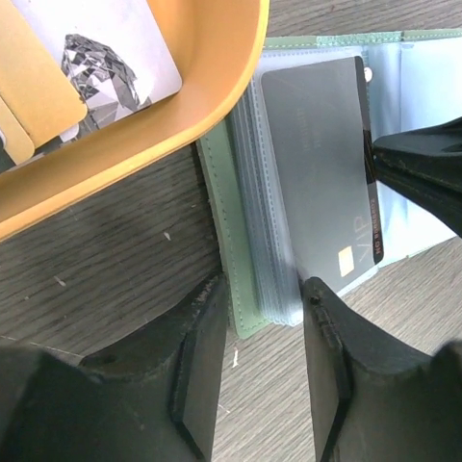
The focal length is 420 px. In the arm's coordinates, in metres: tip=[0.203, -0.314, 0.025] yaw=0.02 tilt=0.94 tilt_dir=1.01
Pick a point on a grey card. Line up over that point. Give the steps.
Grey card: pixel (311, 91)
Spot straight below the gripper: (263, 283)
Error right in the image ≈ 0.013 m
Error up in the image ≈ 0.067 m
Image right, in the arm's axes = (cos(yaw), sin(yaw)) = (cos(0.02), sin(0.02)) = (1.000, 0.020)
Image up, in the arm's axes = (-sin(yaw), cos(yaw)) = (-0.020, 1.000)
Move = error right × image right + error up × image up = 0.013 × (1.000, 0.020) + 0.067 × (-0.020, 1.000) = (0.012, 0.067) m
Goal = tip + move = (0.203, -0.314) + (0.012, 0.067) = (0.215, -0.247) m
Distance to move = √(0.012² + 0.067²) = 0.068 m
Already lined up (within 0.02 m)? 0.068 ≥ 0.02, so no
